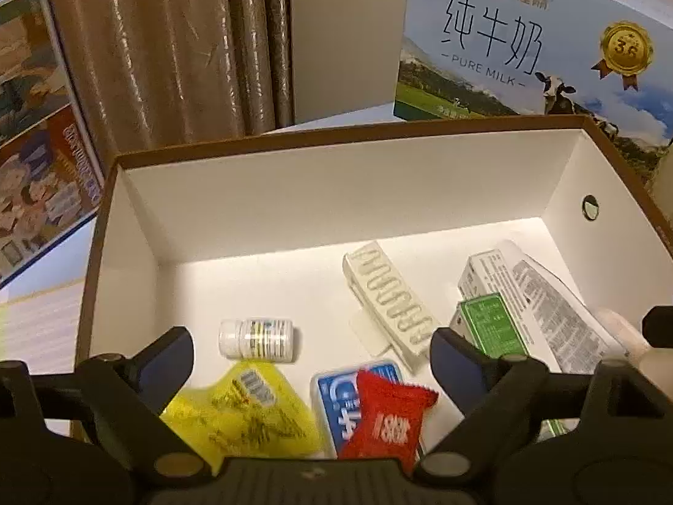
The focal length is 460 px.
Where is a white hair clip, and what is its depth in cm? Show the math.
Position in the image: (388, 303)
Opposite edges: (373, 319), (411, 290)
Span in pixels = √((411 − 373)² + (319 − 290)²) = 48 px
Actual span ≈ 3.1 cm
Distance = focal length × actual span / span in pixels = 460 × 3.1 / 48 = 29.7 cm
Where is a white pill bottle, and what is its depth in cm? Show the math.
Position in the image: (256, 338)
Opposite edges: (219, 337), (297, 342)
Span in pixels = √((297 − 219)² + (342 − 337)²) = 78 px
Actual span ≈ 5.2 cm
Distance = focal length × actual span / span in pixels = 460 × 5.2 / 78 = 30.7 cm
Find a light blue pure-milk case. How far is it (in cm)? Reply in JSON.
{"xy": [551, 44], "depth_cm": 32.6}
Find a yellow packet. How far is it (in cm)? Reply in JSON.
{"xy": [241, 414], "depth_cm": 24.2}
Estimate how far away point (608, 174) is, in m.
0.283
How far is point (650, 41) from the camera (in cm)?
26.7
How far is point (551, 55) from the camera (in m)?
0.333
